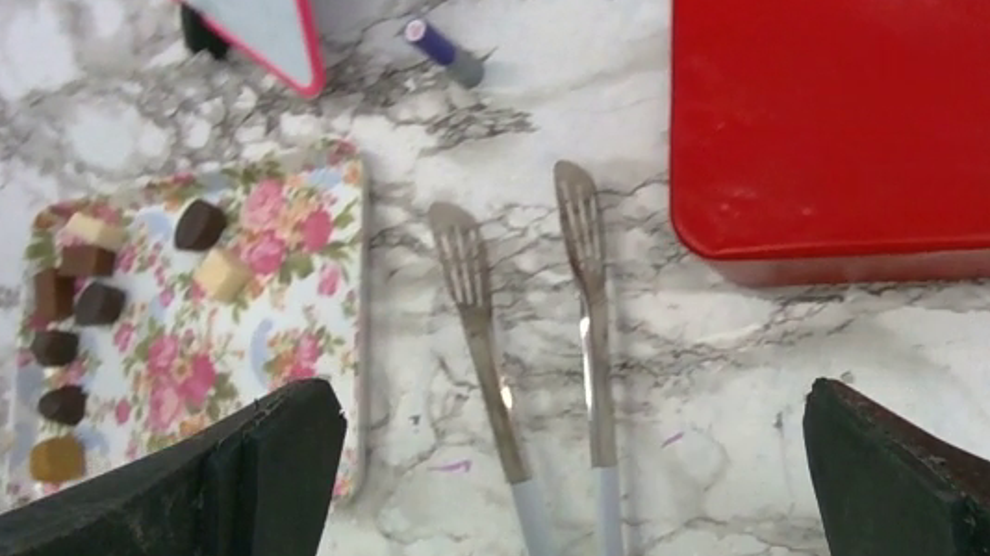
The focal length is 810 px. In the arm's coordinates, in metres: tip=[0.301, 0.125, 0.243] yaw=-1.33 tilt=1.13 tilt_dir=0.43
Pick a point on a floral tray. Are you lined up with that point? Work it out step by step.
Floral tray: at (191, 353)
Where the gripper would land if lowered straight down: (792, 438)
Error right in the image ≈ -0.367 m
Error up in the image ≈ 0.062 m
Image right, in the arm's axes = (cos(yaw), sin(yaw)) = (cos(-1.33), sin(-1.33)) = (0.238, -0.971)
Image up, in the arm's axes = (-sin(yaw), cos(yaw)) = (0.971, 0.238)
Move = error right · image right + error up · image up = -0.367 · (0.238, -0.971) + 0.062 · (0.971, 0.238) = (-0.027, 0.371) m
Goal = tip + move = (0.301, 0.125) + (-0.027, 0.371) = (0.274, 0.496) m
Distance to move = √((-0.027)² + 0.371²) = 0.372 m
Lined up (within 0.02 m)? 0.372 ≥ 0.02, so no
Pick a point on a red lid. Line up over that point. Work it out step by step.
Red lid: at (939, 91)
Where the gripper would land if lowered straight down: (792, 438)
Error right in the image ≈ 0.073 m
Error up in the image ≈ 0.121 m
Image right, in the arm's axes = (cos(yaw), sin(yaw)) = (cos(-1.33), sin(-1.33)) = (0.238, -0.971)
Image up, in the arm's axes = (-sin(yaw), cos(yaw)) = (0.971, 0.238)
Move = error right · image right + error up · image up = 0.073 · (0.238, -0.971) + 0.121 · (0.971, 0.238) = (0.135, -0.042) m
Goal = tip + move = (0.301, 0.125) + (0.135, -0.042) = (0.436, 0.083) m
Distance to move = √(0.135² + (-0.042)²) = 0.141 m
Lined up to begin with (within 0.02 m)? 0.141 ≥ 0.02, so no
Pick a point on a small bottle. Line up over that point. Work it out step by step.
Small bottle: at (458, 63)
Where the gripper would land if lowered straight down: (792, 438)
Error right in the image ≈ -0.162 m
Error up in the image ≈ 0.205 m
Image right, in the arm's axes = (cos(yaw), sin(yaw)) = (cos(-1.33), sin(-1.33)) = (0.238, -0.971)
Image up, in the arm's axes = (-sin(yaw), cos(yaw)) = (0.971, 0.238)
Move = error right · image right + error up · image up = -0.162 · (0.238, -0.971) + 0.205 · (0.971, 0.238) = (0.160, 0.206) m
Goal = tip + move = (0.301, 0.125) + (0.160, 0.206) = (0.461, 0.331) m
Distance to move = √(0.160² + 0.206²) = 0.261 m
Lined up to begin with (within 0.02 m)? 0.261 ≥ 0.02, so no
